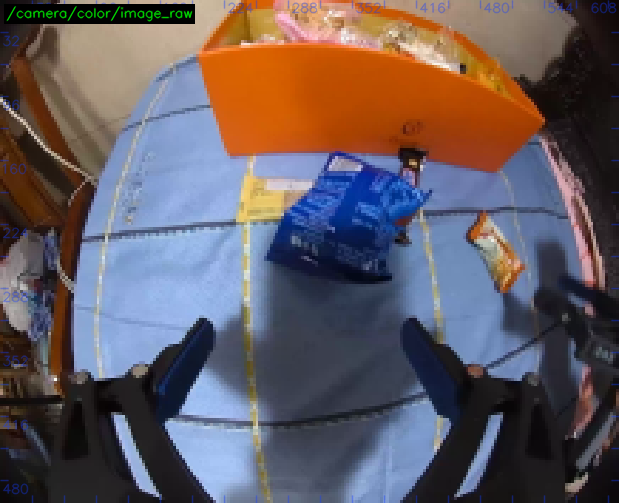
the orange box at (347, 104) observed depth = 6.3 inches
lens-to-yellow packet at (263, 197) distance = 7.4 inches
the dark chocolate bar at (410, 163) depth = 7.9 inches
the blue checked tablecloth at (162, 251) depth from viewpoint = 6.7 inches
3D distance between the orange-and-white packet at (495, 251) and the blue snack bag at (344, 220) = 6.2 inches
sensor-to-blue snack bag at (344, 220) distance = 5.7 inches
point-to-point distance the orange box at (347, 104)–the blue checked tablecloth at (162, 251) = 7.6 inches
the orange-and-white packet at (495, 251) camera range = 6.8 inches
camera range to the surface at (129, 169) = 7.8 inches
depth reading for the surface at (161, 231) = 7.0 inches
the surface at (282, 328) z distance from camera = 6.2 inches
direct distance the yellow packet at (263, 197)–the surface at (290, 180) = 1.1 inches
